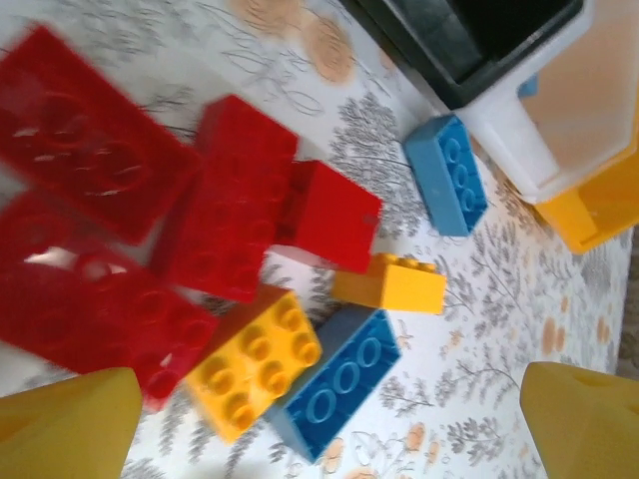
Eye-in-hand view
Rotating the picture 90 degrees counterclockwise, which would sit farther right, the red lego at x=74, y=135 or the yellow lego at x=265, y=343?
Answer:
the yellow lego
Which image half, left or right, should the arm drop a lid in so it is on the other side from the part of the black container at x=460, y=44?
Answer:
left
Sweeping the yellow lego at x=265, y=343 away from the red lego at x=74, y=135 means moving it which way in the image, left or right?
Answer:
right
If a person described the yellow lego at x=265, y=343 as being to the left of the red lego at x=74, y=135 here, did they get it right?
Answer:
no
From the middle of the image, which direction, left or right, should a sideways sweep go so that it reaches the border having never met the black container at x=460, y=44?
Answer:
left
